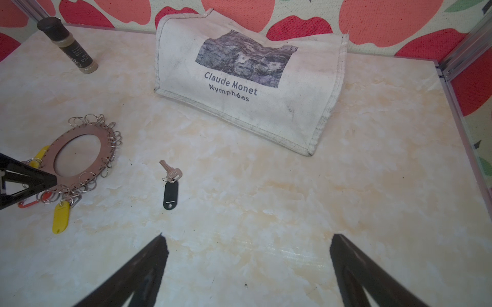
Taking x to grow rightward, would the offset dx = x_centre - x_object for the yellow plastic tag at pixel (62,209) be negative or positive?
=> positive
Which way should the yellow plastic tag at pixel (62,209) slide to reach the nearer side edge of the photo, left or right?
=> left
